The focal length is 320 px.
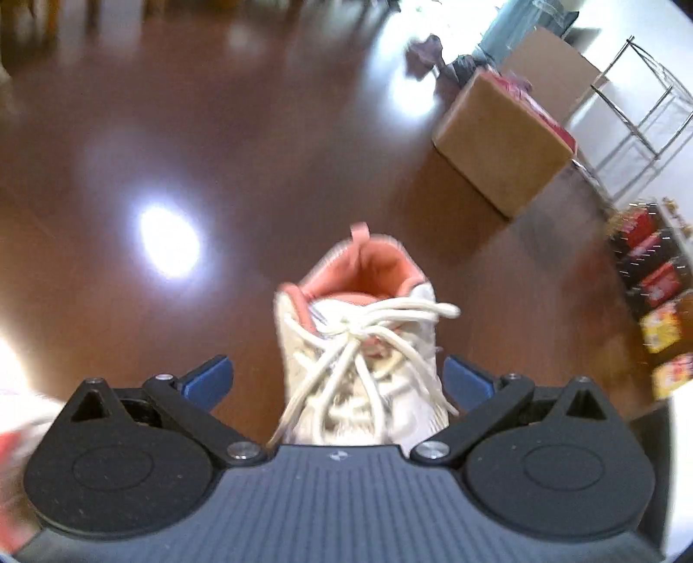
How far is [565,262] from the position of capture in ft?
1.625

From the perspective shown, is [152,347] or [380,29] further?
[380,29]

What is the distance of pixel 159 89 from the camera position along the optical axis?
12.14 inches

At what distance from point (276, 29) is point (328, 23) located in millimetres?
262

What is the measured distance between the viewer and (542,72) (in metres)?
1.767

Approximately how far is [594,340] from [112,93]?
795 millimetres

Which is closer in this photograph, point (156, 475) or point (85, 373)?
point (156, 475)

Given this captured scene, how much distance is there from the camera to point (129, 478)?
40mm

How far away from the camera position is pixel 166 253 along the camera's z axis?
0.221 metres

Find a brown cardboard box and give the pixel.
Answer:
[503,143]

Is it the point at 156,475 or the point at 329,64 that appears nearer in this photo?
the point at 156,475

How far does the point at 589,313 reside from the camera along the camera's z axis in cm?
45.2

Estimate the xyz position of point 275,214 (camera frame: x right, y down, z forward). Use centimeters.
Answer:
(-5.7, -6.0, 28.0)

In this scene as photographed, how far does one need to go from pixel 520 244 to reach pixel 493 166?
137mm

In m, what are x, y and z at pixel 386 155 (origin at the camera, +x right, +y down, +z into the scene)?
(0.061, -0.167, 0.405)

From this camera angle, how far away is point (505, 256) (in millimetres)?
405

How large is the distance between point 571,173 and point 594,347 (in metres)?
0.872

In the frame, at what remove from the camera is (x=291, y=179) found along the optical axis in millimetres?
311
